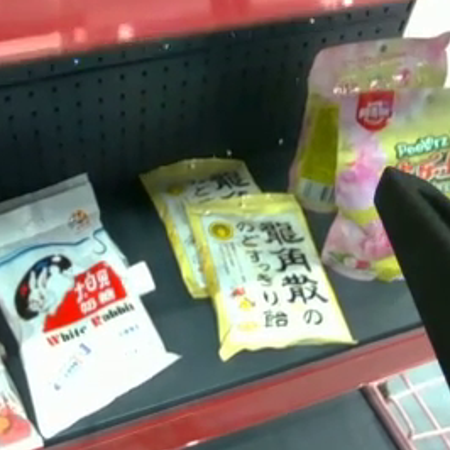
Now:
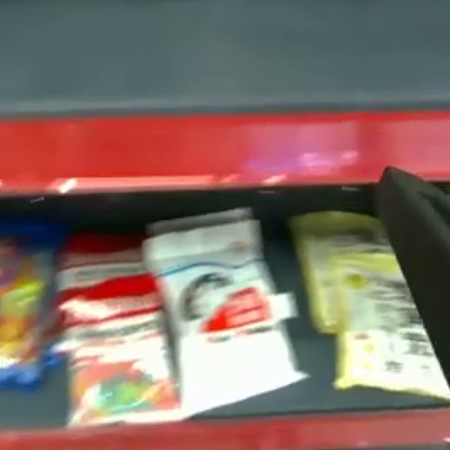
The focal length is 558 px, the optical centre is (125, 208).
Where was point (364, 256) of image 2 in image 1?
[230, 201]
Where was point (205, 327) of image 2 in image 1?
[51, 323]
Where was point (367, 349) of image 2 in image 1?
[245, 306]
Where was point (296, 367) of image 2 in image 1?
[166, 349]
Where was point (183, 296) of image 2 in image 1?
[17, 292]
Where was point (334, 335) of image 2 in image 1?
[209, 299]
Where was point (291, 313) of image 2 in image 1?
[149, 286]
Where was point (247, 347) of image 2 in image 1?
[106, 336]
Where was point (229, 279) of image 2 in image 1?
[71, 259]
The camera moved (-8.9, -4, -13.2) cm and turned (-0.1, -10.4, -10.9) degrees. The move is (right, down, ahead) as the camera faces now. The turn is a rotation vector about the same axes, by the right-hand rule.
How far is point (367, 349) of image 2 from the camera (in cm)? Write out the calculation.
In image 1: (245, 306)
Lens distortion: small
With the camera's turn undone = (245, 306) rotated by (0.1, 10.4, 10.9) degrees = (333, 342)
Disparity in x = 333 - 367 = -34 px
Pixels from centre = 333 - 125 = 208 px
Depth = (focal length × move right - pixels from centre × move ahead) / disparity = (558 × (-8.9) - 208 × (-13.2)) / (-34) = (-4966.2 - (-2745.6)) / (-34) = -2220.6 / (-34) = 65.3 cm
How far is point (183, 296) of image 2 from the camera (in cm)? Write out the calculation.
In image 1: (17, 292)
Lens distortion: small
With the camera's turn undone = (17, 292) rotated by (0.1, 10.4, 10.9) degrees = (106, 277)
Disparity in x = 106 - 183 = -77 px
Pixels from centre = 106 - 125 = -19 px
Depth = (focal length × move right - pixels from centre × move ahead) / disparity = (558 × (-8.9) - (-19) × (-13.2)) / (-77) = (-4966.2 - 250.8) / (-77) = -5217 / (-77) = 67.8 cm
